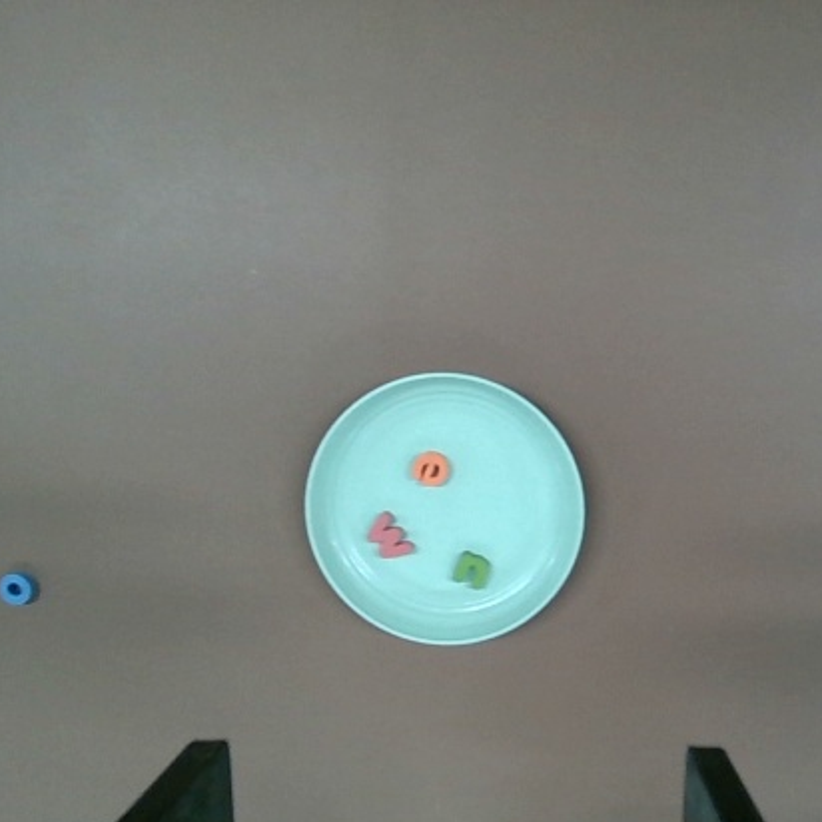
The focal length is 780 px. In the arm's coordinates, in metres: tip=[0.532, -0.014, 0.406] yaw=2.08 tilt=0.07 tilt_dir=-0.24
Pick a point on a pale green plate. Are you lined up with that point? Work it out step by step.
Pale green plate: pixel (352, 557)
Spot straight below the gripper: (520, 473)
Error right in the image ≈ -0.126 m
Error up in the image ≈ -0.061 m
Image right, in the arm's axes = (cos(yaw), sin(yaw)) = (cos(2.08), sin(2.08)) = (-0.487, 0.873)
Image up, in the arm's axes = (-sin(yaw), cos(yaw)) = (-0.873, -0.487)
Move = error right * image right + error up * image up = -0.126 * (-0.487, 0.873) + (-0.061) * (-0.873, -0.487) = (0.115, -0.080) m
New position = tip + move = (0.532, -0.014) + (0.115, -0.080) = (0.647, -0.094) m
Length of the move = sqrt(0.115^2 + (-0.080)^2) = 0.140 m
Lined up (within 0.02 m)? 0.140 >= 0.02, so no
